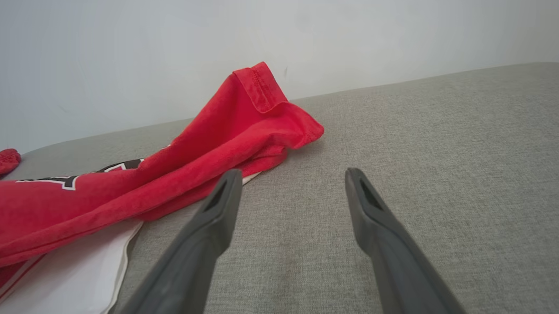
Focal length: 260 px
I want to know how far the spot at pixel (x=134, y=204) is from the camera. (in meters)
0.195
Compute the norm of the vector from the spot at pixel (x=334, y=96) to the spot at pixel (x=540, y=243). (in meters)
0.266
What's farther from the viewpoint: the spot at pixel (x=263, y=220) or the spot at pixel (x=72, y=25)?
spot at pixel (x=72, y=25)
